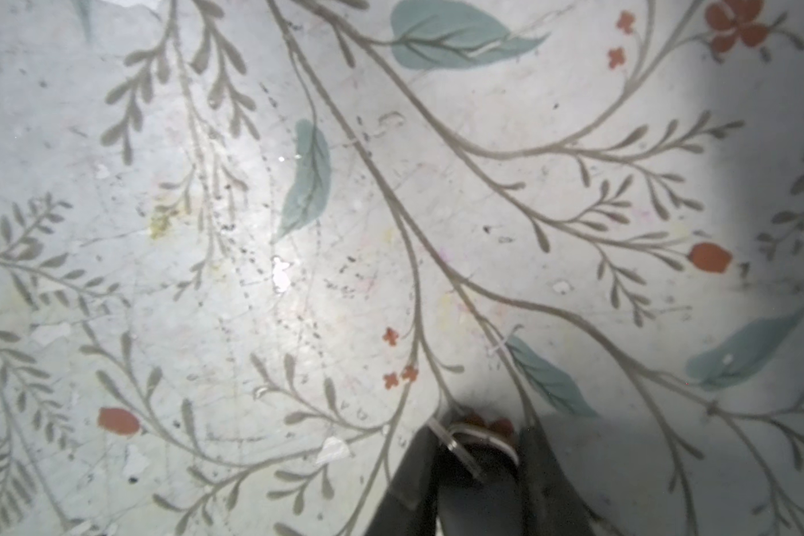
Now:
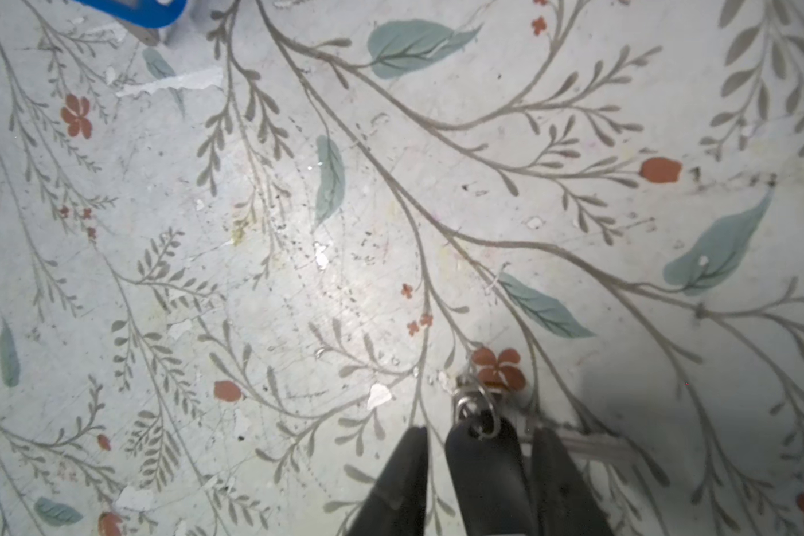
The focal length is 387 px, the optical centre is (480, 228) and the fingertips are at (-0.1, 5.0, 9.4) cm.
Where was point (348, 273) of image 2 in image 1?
[316, 303]
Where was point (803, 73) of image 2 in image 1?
out of view
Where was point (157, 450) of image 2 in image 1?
out of view
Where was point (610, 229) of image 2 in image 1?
[643, 310]
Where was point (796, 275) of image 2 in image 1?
out of view
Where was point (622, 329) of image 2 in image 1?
[631, 415]
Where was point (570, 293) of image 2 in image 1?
[585, 370]
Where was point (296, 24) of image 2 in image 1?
out of view
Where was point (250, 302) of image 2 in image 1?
[167, 316]
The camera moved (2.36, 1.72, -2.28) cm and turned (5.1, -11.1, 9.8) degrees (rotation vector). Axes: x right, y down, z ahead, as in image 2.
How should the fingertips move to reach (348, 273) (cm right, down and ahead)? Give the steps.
Match in image 1: (316, 303)
Lens distortion: small
Corrected for the turn = (316, 303) rotated by (-5.1, 11.1, -9.8) degrees = (413, 354)
Shift in y = 354 − 273 = 81 px
Pixels from centre = 354 − 228 = 126 px
Depth = (focal length × move down − pixels from centre × move ahead) / shift = (387 × 1.72 − 126 × (-2.28)) / 81 = (665.64 − (-287.28)) / 81 = 952.92 / 81 = 11.8 cm
Right of the camera = (x − centre x) × depth / focal length = (348 − 480) × 11.8 / 387 = -4.0 cm
Down from the camera = (y − centre y) × depth / focal length = (273 − 228) × 11.8 / 387 = 1.4 cm
Offset = (right, down, depth) − fingertips = (-4.0, 1.4, 11.8) − (-0.1, 5.0, 9.4) = (-3.9, -3.6, 2.4) cm
Between the fingers? no
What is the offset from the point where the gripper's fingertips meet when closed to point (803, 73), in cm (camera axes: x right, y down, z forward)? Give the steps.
Match in image 1: out of view, so can't triangulate
Depth ≈ 9.2 cm
Right of the camera ≈ 7.7 cm
Down from the camera ≈ -3.5 cm
Offset = (right, down, depth) − fingertips = (7.7, -3.5, 9.2) − (-0.1, 5.0, 9.4) = (7.8, -8.5, -0.2) cm
Between the fingers? no
